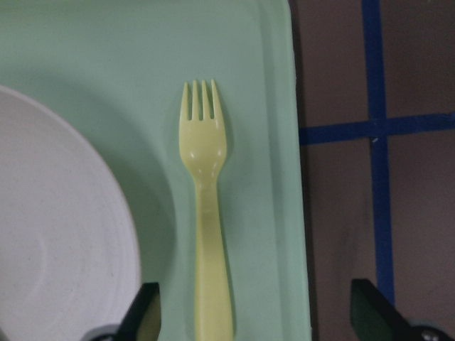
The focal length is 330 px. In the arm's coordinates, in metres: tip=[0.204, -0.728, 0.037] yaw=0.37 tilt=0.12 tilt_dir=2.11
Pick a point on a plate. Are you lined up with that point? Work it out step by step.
Plate: pixel (70, 266)
Spot straight below the gripper: (250, 269)
Gap right in the picture ≈ -0.108 m
Gap up in the picture ≈ 0.003 m
Picture right, in the arm's axes = (cos(yaw), sin(yaw)) = (cos(0.37), sin(0.37)) = (0.932, 0.362)
Picture up, in the arm's axes = (-sin(yaw), cos(yaw)) = (-0.362, 0.932)
Move = gap right · picture right + gap up · picture up = -0.108 · (0.932, 0.362) + 0.003 · (-0.362, 0.932) = (-0.102, -0.036) m
Target = tip + move = (0.204, -0.728) + (-0.102, -0.036) = (0.102, -0.764) m
Distance to move = √((-0.102)² + (-0.036)²) = 0.108 m
Lined up (within 0.02 m)? 0.108 ≥ 0.02, so no
